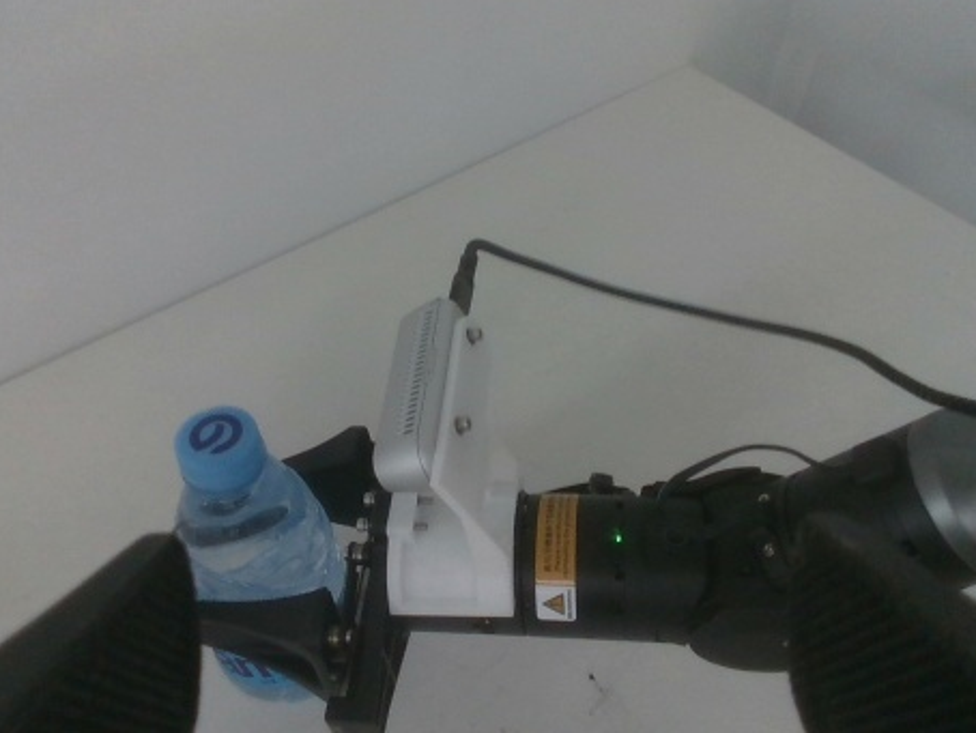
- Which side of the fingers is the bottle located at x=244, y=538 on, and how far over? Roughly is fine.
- Left 8 centimetres.
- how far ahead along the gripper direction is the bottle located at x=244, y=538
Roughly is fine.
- Approx. 20 centimetres.
